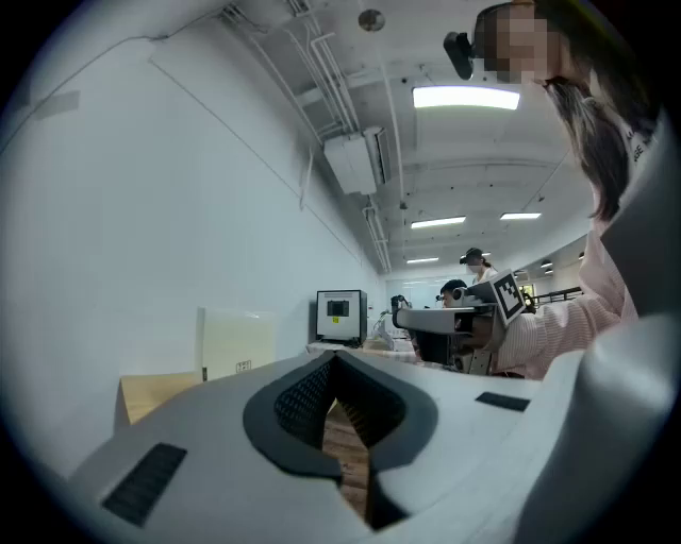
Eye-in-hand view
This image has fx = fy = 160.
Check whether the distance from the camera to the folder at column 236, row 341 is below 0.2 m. No.
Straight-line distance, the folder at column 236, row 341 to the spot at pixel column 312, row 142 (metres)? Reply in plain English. Roughly 2.03 m.
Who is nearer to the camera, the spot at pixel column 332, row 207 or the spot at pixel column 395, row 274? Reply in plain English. The spot at pixel column 332, row 207 is closer to the camera.
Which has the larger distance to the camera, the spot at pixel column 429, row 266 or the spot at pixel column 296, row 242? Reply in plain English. The spot at pixel column 429, row 266, by depth.
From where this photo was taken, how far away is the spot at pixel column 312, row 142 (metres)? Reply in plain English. 1.53 m from the camera.
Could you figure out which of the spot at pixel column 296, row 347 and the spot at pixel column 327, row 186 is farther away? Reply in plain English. The spot at pixel column 327, row 186 lies farther out.
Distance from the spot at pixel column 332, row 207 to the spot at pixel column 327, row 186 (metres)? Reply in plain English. That's roughly 0.31 m.
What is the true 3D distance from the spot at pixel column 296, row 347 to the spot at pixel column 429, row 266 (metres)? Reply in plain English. It comes to 5.84 m.
